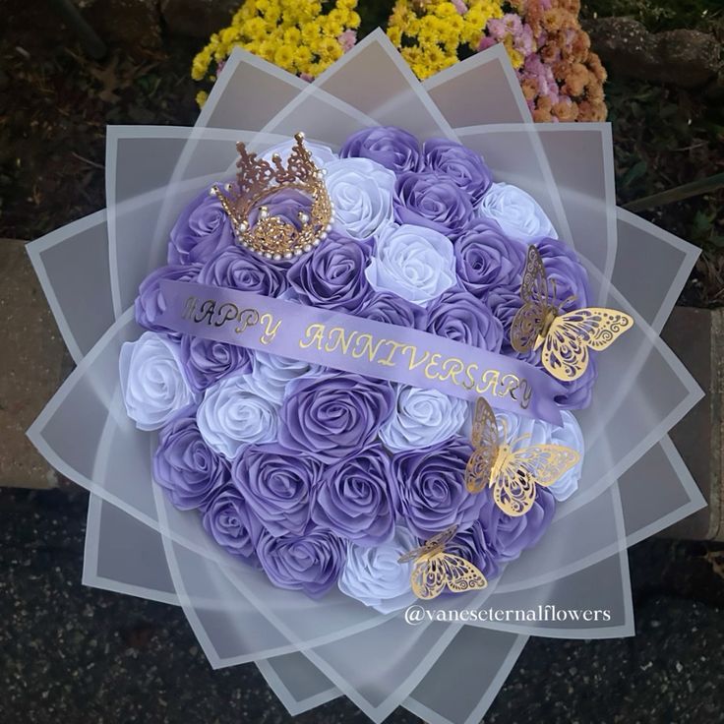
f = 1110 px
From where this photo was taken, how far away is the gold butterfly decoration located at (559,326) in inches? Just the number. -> 26.2
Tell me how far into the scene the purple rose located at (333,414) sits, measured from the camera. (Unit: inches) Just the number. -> 24.4
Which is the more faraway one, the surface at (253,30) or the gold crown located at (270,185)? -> surface at (253,30)
